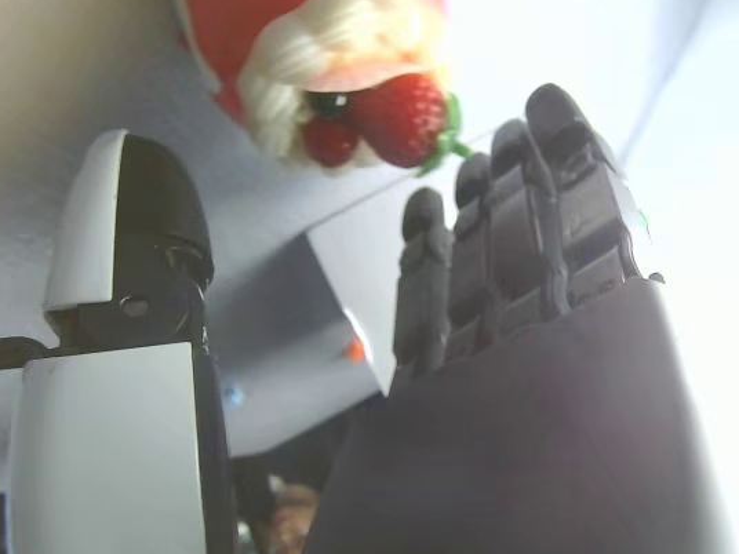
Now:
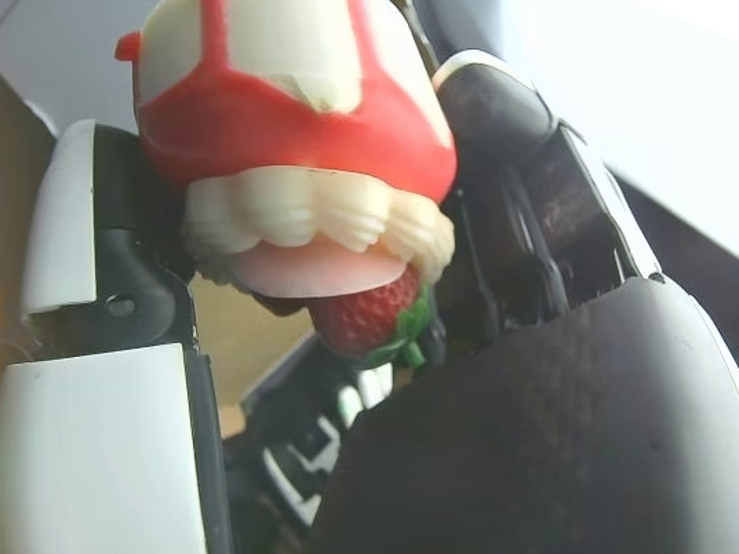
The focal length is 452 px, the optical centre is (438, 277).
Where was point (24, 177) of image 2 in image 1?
[251, 305]
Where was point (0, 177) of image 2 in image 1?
[236, 303]
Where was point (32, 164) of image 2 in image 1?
[265, 298]
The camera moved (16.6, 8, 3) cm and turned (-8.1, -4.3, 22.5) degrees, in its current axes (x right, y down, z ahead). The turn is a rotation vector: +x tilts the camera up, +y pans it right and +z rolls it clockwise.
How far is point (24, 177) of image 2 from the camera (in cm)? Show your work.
In image 1: (251, 305)
Lens distortion: small
Corrected for the turn = (251, 305) rotated by (8.1, 4.3, -22.5) degrees = (302, 303)
Disparity in x = 302 − 24 = 278 px
Pixels from centre = 302 − 438 = -136 px
Depth = (focal length × move right − pixels from centre × move ahead) / disparity = (452 × 16.6 − (-136) × 3) / 278 = (7503.2 − (-408)) / 278 = 7911.2 / 278 = 28.5 cm
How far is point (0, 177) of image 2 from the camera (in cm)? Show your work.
In image 1: (236, 303)
Lens distortion: too large to triangulate
Depth ≈ 26.7 cm
